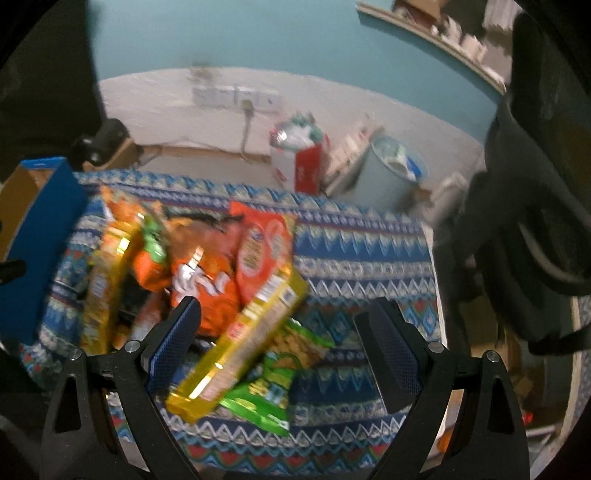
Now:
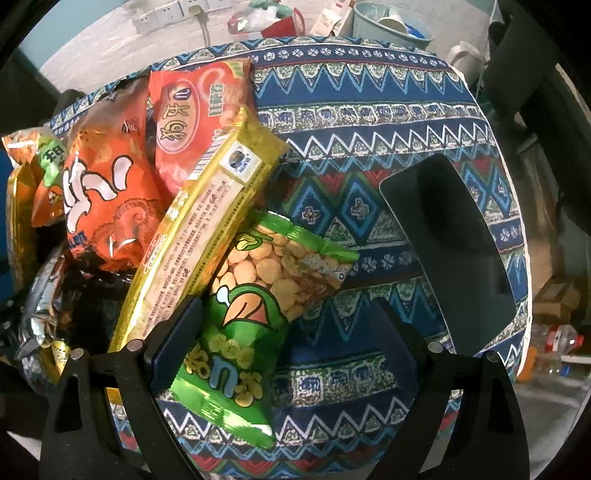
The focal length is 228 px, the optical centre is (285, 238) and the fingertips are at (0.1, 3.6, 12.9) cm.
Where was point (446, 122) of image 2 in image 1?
[404, 278]
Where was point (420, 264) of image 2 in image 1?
[367, 359]
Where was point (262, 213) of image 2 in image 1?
[289, 319]
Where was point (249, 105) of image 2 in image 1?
[292, 254]
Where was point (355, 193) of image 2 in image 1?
[339, 318]
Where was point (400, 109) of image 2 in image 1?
[377, 269]
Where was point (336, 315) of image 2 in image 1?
[319, 379]
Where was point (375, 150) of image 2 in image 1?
[355, 295]
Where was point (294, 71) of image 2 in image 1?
[321, 233]
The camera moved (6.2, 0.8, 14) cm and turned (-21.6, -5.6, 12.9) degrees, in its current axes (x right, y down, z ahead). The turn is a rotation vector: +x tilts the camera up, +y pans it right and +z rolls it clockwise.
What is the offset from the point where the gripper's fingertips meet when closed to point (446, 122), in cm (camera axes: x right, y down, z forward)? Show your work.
Match in image 1: (404, 278)
Lens distortion: too large to triangulate
Depth by eye ≈ 15.4 cm
Right of the camera ≈ 15.2 cm
Down from the camera ≈ -11.0 cm
Offset = (right, down, depth) − fingertips = (15.2, -11.0, 15.4) − (0.1, 3.6, 12.9) = (15.1, -14.6, 2.5) cm
Between the fingers? no
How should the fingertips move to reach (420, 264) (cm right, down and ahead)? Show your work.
Match in image 1: (367, 359)
Lens distortion: too large to triangulate
Depth by eye ≈ 14.0 cm
Right of the camera ≈ 9.5 cm
Down from the camera ≈ 1.9 cm
Offset = (right, down, depth) − fingertips = (9.5, 1.9, 14.0) − (0.1, 3.6, 12.9) = (9.4, -1.7, 1.1) cm
Between the fingers? no
